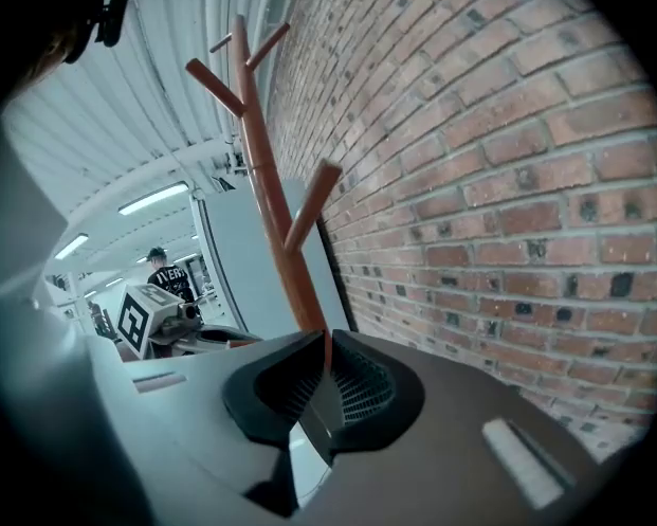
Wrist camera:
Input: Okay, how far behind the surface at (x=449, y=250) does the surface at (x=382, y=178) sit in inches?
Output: 3.7
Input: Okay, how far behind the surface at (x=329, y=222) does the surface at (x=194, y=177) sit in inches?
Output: 51.3
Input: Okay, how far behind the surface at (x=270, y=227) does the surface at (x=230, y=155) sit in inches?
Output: 57.7
